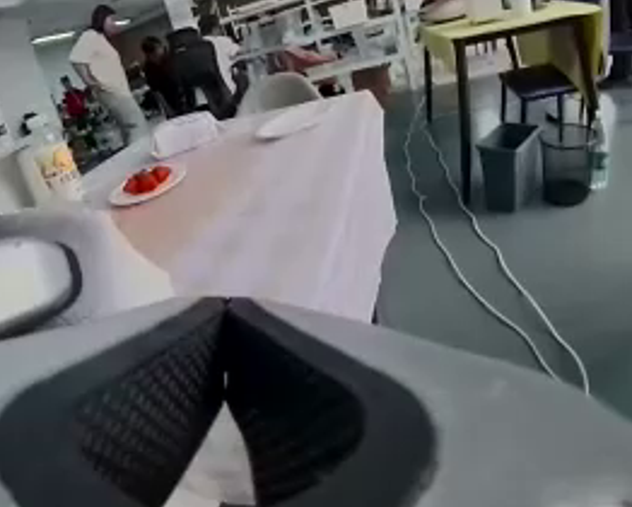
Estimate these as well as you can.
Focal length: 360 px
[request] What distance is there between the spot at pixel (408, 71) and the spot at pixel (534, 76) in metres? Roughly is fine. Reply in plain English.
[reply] Measured point to point, the spot at pixel (408, 71) and the spot at pixel (534, 76) are 2.0 meters apart.
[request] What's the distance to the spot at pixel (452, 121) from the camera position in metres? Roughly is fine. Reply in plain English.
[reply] The distance between the lens and the spot at pixel (452, 121) is 2.4 meters.
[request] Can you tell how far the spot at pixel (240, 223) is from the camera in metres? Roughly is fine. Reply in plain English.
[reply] From the lens, the spot at pixel (240, 223) is about 0.4 meters away.
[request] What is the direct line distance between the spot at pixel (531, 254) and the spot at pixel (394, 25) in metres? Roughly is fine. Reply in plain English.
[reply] Measured point to point, the spot at pixel (531, 254) and the spot at pixel (394, 25) are 2.6 meters apart.
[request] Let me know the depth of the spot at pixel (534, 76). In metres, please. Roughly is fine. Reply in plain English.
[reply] From the viewpoint of this photo, the spot at pixel (534, 76) is 1.5 meters away.
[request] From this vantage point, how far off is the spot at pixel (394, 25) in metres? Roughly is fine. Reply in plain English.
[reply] The spot at pixel (394, 25) lies at roughly 2.9 meters from the camera.
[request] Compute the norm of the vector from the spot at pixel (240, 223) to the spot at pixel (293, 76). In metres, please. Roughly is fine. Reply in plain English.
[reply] The estimated distance from the spot at pixel (293, 76) to the spot at pixel (240, 223) is 0.9 meters.
